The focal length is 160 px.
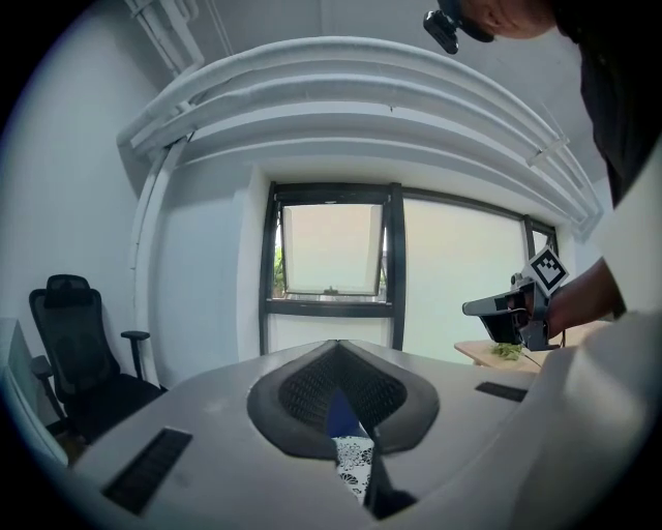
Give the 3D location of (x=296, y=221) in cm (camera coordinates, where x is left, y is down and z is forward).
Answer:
(27.3, -33.7, 115.3)

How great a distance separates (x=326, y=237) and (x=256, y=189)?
582 mm

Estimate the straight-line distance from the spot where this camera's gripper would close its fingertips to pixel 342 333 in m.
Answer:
0.966

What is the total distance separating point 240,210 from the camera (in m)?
0.737

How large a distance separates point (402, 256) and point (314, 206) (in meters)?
0.724

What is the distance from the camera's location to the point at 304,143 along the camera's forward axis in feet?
2.551

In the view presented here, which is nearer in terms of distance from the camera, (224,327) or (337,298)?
(224,327)

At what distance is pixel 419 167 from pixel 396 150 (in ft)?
0.580

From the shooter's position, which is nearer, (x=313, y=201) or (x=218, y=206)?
(x=218, y=206)

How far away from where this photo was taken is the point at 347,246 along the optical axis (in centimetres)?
116.1

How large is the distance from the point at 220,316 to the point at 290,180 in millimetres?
956

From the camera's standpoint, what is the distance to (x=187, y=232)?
0.736 m

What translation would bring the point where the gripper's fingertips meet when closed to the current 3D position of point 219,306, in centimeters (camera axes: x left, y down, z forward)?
(59.0, 16.5, 58.4)

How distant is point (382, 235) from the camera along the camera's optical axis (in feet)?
3.634

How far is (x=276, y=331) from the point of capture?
99.2 centimetres

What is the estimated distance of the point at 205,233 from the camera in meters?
0.732

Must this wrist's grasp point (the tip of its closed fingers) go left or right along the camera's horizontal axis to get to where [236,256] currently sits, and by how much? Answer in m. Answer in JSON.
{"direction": "left", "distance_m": 0.490}

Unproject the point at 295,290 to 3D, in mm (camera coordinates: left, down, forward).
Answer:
(292, 202, 1211)

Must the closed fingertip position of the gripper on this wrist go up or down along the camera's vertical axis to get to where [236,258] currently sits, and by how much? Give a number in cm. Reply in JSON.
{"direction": "up", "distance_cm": 8.7}

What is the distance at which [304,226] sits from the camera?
3.787 feet

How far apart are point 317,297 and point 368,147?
109.3cm

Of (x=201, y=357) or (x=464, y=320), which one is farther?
(x=464, y=320)

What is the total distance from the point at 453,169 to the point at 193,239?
165.3 centimetres

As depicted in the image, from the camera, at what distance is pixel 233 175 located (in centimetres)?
76.2

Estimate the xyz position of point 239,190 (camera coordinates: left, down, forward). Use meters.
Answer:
(0.517, -0.414, 0.750)
